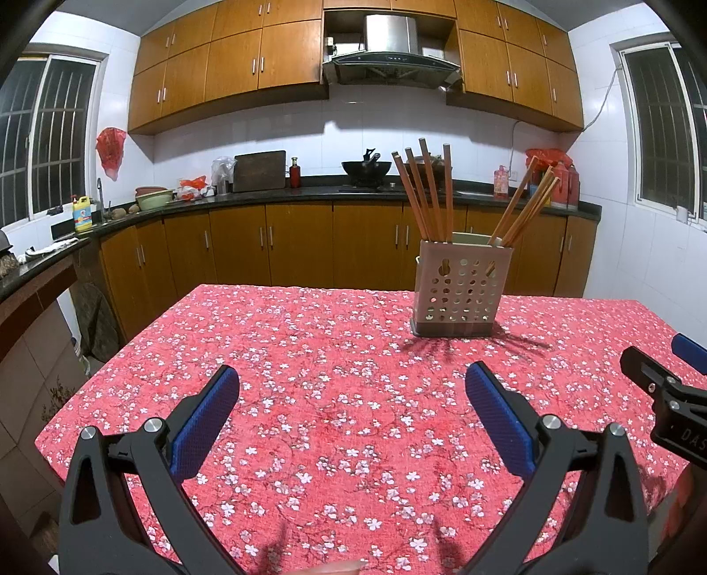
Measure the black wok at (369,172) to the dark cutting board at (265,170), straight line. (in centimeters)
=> Around 81.9 centimeters.
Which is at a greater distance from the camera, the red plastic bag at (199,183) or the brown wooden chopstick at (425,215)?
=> The red plastic bag is farther.
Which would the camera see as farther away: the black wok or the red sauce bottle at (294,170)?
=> That's the red sauce bottle.
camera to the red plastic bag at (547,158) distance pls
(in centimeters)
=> It's roughly 154.9 centimeters from the lens.
